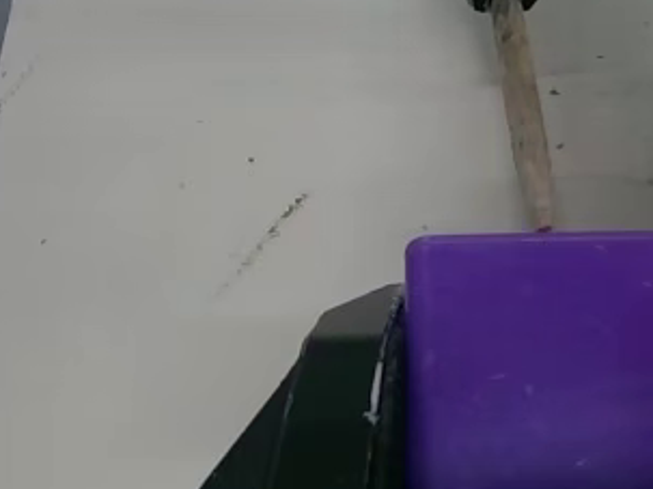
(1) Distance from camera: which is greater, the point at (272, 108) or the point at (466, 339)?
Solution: The point at (272, 108).
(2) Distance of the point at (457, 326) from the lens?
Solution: 3.2 inches.
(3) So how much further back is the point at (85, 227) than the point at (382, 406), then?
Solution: 2.1 inches.
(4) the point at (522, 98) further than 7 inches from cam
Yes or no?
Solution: No.
